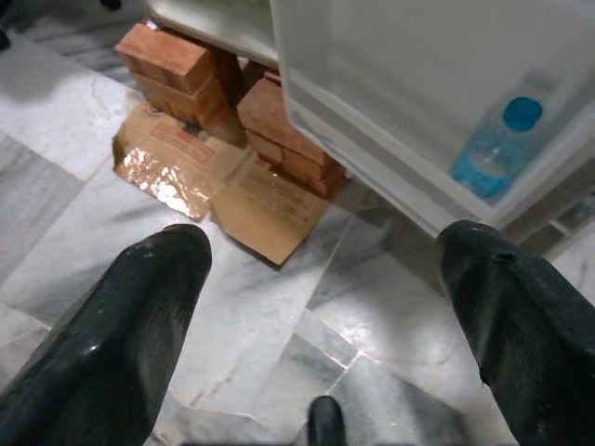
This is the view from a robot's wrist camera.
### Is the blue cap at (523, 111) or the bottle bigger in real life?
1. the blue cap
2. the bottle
2

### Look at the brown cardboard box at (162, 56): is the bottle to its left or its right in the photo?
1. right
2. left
1

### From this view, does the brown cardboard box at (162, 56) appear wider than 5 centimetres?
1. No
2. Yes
2

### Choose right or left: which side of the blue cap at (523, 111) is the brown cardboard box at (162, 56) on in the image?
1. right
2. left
2

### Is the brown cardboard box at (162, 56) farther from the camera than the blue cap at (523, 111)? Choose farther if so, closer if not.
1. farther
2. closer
1

